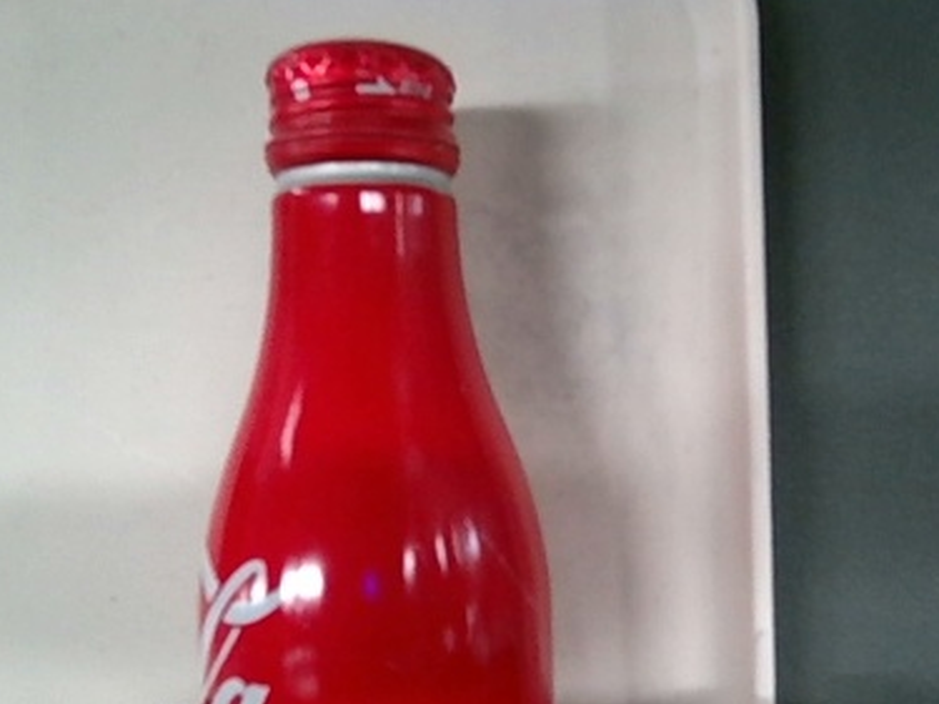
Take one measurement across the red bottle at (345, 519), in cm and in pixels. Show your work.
True span ≈ 4.7 cm
Opposite edges: (211, 522), (537, 515)
Apparent span = √((537 − 211)² + (522 − 515)²) = 326 px
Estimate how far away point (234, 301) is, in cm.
17.8
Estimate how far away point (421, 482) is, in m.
0.13
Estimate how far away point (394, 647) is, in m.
0.13
